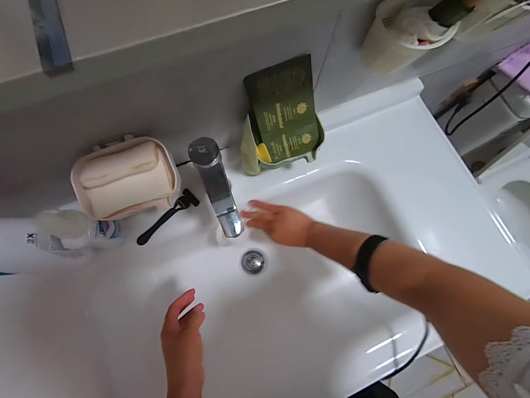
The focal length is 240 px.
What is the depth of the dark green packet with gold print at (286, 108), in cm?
38.2
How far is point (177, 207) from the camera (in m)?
0.459
